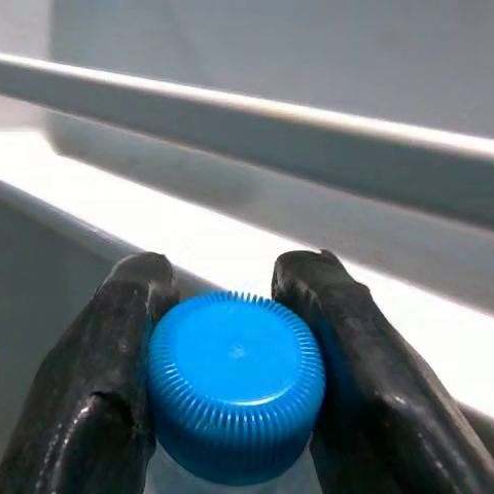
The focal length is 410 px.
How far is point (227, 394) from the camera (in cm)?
6.2
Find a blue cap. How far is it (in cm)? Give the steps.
Position in the image: (235, 382)
Opposite edges: (148, 389), (324, 389)
Size in the image = 324 - 148 = 176 px
Actual size ≈ 2.8 cm
Distance = focal length · actual size / size in the image = 410 · 2.8 / 176 = 6.5 cm
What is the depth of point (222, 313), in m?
0.07
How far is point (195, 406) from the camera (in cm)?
6.1
